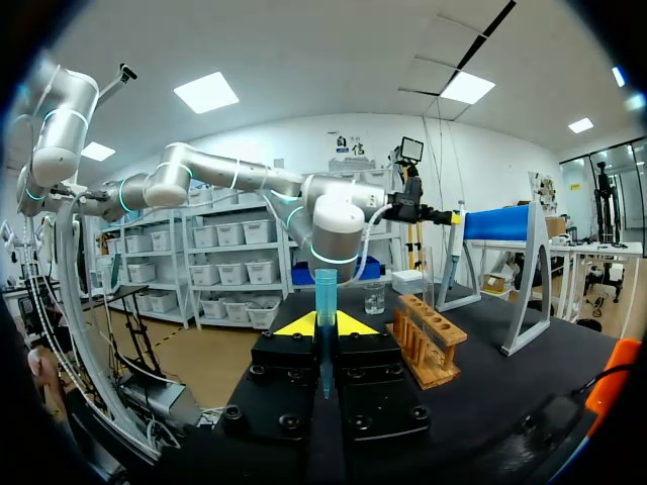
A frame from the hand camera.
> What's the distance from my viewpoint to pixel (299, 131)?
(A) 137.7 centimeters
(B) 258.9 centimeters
B
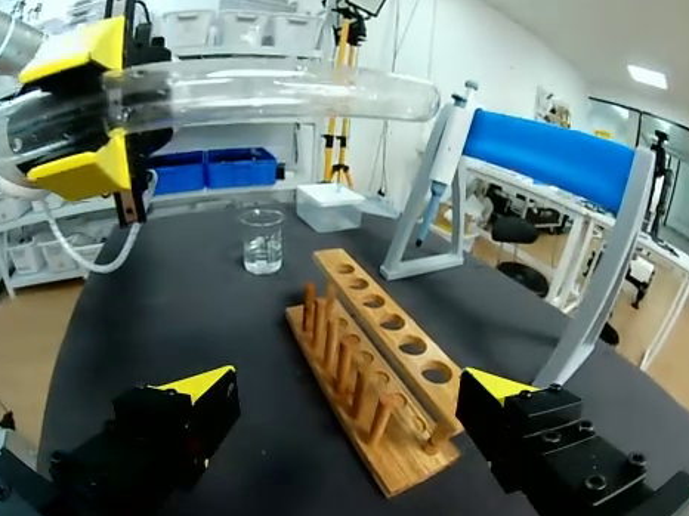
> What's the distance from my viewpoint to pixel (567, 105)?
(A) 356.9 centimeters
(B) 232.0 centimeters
A
